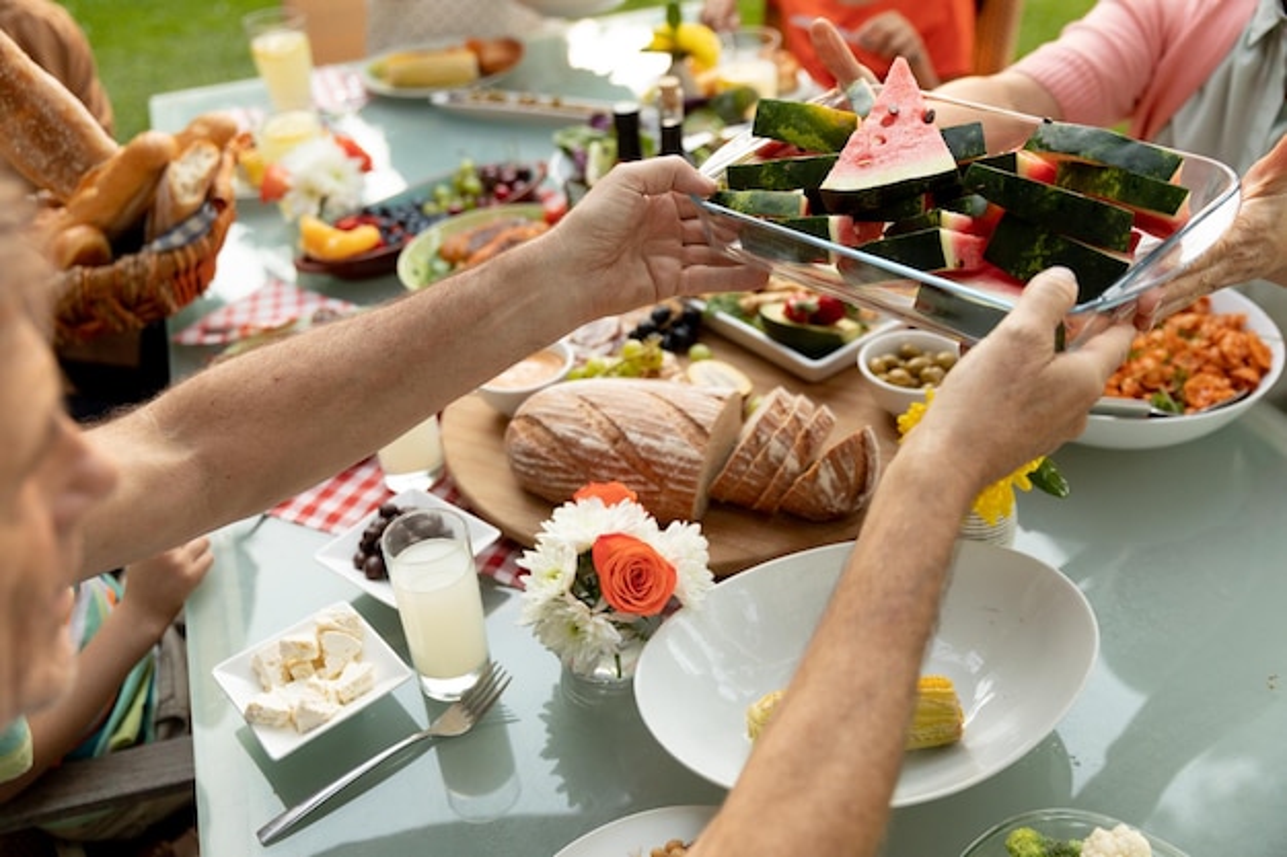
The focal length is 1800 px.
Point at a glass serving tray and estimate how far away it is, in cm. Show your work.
Position in the image: (963, 292)
Edges: (708, 239), (1209, 243)
Size in pixels = √((1209 - 708)² + (243 - 239)²) = 501 px
Physical size ≈ 29.6 cm
Distance = focal length · physical size / size in pixels = 1800 · 29.6 / 501 = 106.3 cm
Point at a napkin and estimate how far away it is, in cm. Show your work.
Position in the image: (369, 498)
Edges: (274, 506), (521, 553)
Size in pixels = √((521 - 274)² + (553 - 506)²) = 251 px
Physical size ≈ 19.5 cm
Distance = focal length · physical size / size in pixels = 1800 · 19.5 / 251 = 139.8 cm
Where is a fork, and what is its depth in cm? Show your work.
Position in the image: (436, 728)
Edges: (260, 839), (508, 679)
Size in pixels = √((508 - 260)² + (839 - 679)²) = 295 px
Physical size ≈ 19.3 cm
Distance = focal length · physical size / size in pixels = 1800 · 19.3 / 295 = 117.8 cm
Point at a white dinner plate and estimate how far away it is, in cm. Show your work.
Position in the image: (973, 644)
Edges: (636, 677), (1096, 652)
Size in pixels = √((1096 - 636)² + (677 - 652)²) = 461 px
Physical size ≈ 29.5 cm
Distance = focal length · physical size / size in pixels = 1800 · 29.5 / 461 = 115.2 cm
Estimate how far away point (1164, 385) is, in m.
1.370
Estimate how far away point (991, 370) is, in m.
0.960
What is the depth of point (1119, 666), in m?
1.179
